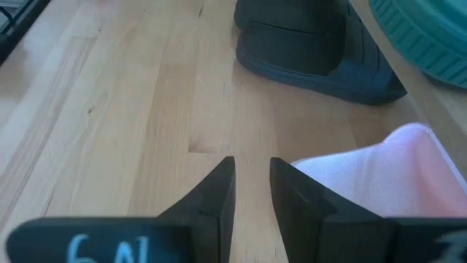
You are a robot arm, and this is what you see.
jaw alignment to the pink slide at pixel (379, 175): right 13.4 cm, then down 6.6 cm
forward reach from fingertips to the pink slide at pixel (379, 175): 10.5 cm
